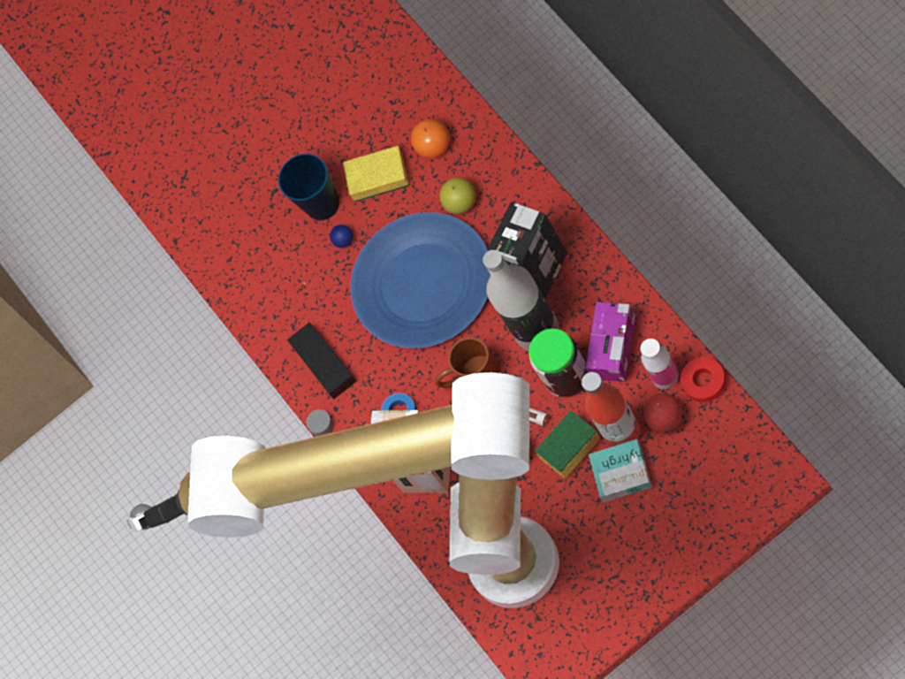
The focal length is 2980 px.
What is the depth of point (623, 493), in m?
4.726
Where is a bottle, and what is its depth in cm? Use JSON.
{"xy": [658, 364], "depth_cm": 469.9}
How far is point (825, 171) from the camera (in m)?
4.624
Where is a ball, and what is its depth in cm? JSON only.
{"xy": [341, 236], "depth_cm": 499.4}
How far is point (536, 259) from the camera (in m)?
4.804
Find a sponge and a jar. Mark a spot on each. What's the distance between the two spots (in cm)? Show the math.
Sponge: pixel (376, 173), depth ≈ 502.4 cm
Jar: pixel (558, 362), depth ≈ 471.8 cm
Offset across the image ≈ 43.1 cm
Depth offset = 502.4 - 471.8 = 30.6 cm
Total distance = √(offset across the image² + depth offset²) = √(43.1² + 30.6²) = 52.9 cm
